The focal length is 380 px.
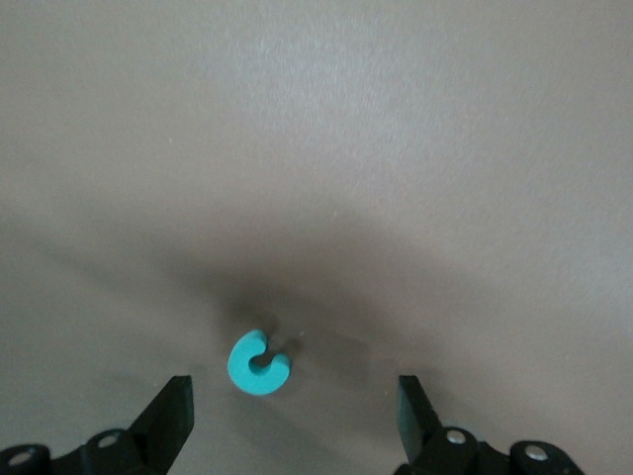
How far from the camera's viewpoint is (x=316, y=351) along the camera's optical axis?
163mm

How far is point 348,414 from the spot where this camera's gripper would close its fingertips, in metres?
0.027

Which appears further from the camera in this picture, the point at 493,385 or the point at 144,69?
the point at 493,385

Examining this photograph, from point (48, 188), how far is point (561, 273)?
0.689 feet

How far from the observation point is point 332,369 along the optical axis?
164 millimetres

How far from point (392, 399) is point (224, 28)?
164 mm

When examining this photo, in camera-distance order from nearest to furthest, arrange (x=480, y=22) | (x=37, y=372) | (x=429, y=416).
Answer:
(x=429, y=416) < (x=480, y=22) < (x=37, y=372)

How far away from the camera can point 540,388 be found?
0.166m

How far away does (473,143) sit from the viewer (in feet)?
0.484

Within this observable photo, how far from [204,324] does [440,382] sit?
10.4cm

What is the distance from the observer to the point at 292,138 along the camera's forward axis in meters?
0.147

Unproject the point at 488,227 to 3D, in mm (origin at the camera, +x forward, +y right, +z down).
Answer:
(153, 68, -6)

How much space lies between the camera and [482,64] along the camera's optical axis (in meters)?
0.143

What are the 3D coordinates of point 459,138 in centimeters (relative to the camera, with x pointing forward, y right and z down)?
(14.7, 5.4, -4.0)

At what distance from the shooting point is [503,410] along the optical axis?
0.168m

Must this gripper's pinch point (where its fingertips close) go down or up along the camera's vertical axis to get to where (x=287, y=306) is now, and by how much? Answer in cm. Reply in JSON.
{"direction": "up", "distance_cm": 3.6}

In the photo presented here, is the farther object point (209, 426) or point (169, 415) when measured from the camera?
point (209, 426)

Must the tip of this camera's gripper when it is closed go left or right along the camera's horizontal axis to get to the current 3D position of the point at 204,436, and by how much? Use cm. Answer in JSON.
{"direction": "left", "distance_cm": 4.1}

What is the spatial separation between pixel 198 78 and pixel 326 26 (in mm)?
52

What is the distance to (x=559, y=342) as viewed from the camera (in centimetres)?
16.2

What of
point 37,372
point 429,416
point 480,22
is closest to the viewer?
point 429,416

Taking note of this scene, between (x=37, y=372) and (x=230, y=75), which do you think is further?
(x=37, y=372)

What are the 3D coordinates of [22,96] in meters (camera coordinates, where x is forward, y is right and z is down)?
(0.145, -0.113, -0.055)

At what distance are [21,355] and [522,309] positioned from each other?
21.4 centimetres

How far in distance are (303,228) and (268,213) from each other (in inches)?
0.59

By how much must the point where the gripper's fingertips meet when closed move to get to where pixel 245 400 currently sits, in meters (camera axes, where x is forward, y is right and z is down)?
(0.003, -0.022, 0.007)

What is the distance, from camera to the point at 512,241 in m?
0.154
